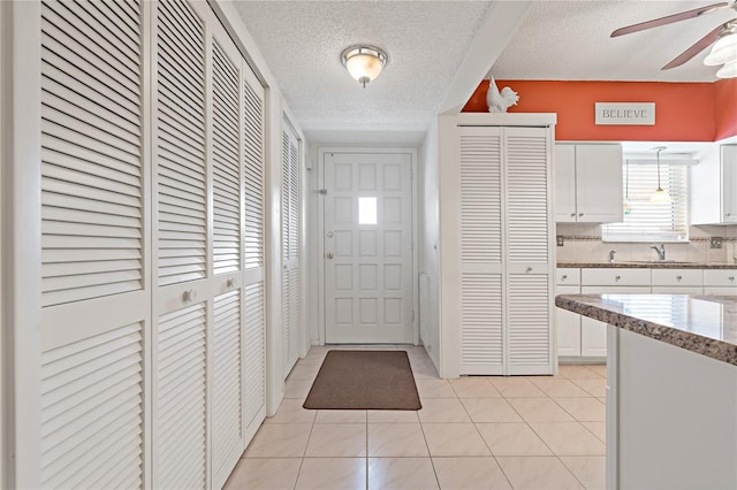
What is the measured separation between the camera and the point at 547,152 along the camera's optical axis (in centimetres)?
306

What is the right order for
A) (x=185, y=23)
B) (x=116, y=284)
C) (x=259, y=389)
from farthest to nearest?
(x=259, y=389)
(x=185, y=23)
(x=116, y=284)

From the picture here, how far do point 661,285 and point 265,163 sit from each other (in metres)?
3.41

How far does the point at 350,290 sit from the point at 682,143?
355 cm

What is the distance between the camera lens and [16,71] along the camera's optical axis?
0.62 metres

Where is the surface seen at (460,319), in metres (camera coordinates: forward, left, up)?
(3.06, -0.76, -0.62)

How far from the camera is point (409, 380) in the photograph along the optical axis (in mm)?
2994

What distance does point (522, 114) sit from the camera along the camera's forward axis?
120 inches

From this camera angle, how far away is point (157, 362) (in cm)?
109

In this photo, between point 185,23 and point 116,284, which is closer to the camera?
point 116,284

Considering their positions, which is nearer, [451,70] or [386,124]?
[451,70]

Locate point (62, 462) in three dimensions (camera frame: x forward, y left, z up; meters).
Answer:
(0.75, 0.62, -0.45)

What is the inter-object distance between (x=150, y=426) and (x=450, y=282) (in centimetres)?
239

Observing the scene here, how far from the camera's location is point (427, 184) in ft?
12.0

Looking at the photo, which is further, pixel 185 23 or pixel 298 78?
pixel 298 78

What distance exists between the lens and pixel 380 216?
4148 millimetres

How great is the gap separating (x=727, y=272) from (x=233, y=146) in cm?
402

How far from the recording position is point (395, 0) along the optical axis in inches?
68.3

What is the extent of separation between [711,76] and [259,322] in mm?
4418

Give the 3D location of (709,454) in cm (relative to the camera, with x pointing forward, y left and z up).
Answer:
(77, -71, -44)

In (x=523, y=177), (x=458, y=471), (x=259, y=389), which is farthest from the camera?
(x=523, y=177)

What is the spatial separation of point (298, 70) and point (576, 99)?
2597 mm

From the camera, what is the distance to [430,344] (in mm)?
3537
